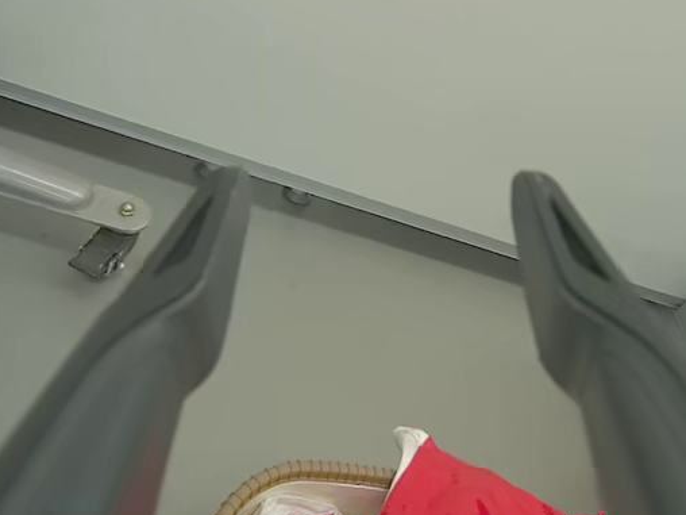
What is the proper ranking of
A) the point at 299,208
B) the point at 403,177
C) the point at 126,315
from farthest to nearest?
1. the point at 299,208
2. the point at 403,177
3. the point at 126,315

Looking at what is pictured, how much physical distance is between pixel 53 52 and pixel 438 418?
54.1 centimetres

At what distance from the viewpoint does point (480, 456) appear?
700 millimetres

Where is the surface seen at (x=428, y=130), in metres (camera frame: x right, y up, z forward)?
(0.095, 0.138, 0.702)

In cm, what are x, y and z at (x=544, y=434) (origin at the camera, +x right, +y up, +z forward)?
(22.4, -19.3, 75.2)

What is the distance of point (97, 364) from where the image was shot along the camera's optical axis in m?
0.073

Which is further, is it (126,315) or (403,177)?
(403,177)

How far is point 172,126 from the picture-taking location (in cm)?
70.0

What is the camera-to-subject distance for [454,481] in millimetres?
474

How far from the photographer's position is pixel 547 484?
2.321 feet

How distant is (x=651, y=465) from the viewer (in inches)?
2.65

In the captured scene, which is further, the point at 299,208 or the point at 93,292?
the point at 299,208

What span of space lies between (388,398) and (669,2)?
18.99 inches

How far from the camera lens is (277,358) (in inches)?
26.87

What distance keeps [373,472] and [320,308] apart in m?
0.292

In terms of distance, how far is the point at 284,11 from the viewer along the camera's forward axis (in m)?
0.602

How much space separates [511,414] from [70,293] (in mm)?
478

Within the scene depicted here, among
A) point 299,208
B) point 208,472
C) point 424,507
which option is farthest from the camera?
point 299,208

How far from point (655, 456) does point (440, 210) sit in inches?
28.57

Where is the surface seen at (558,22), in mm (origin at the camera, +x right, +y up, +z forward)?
(211, 228, 608)

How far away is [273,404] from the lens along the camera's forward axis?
647 mm

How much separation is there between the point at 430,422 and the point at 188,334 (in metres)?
0.650

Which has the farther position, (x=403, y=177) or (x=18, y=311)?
(x=403, y=177)
